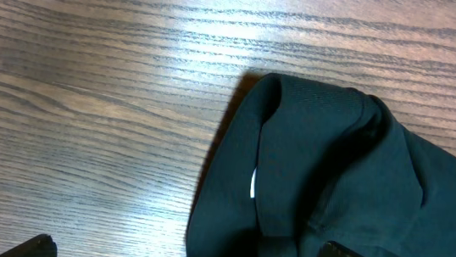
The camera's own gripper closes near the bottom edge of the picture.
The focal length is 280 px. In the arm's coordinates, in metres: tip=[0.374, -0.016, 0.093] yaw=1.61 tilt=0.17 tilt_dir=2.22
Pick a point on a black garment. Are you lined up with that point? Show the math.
Black garment: pixel (358, 181)
Spot straight below the gripper: (167, 151)
Offset right in the picture ~ 0.126 m
Offset up in the picture ~ -0.016 m
Picture right, in the arm's axes = (cos(yaw), sin(yaw)) = (cos(1.61), sin(1.61)) = (-0.039, 0.999)
Picture up, in the arm's axes = (-sin(yaw), cos(yaw)) = (-0.999, -0.039)
Move = offset right * picture right + offset up * picture up = 0.126 * (-0.039, 0.999) + (-0.016) * (-0.999, -0.039) = (0.011, 0.126) m
Target = tip + move = (0.374, -0.016) + (0.011, 0.126) = (0.385, 0.110) m
Length of the move = sqrt(0.011**2 + 0.126**2) = 0.126 m
Lined up (within 0.02 m)? 0.126 >= 0.02, so no
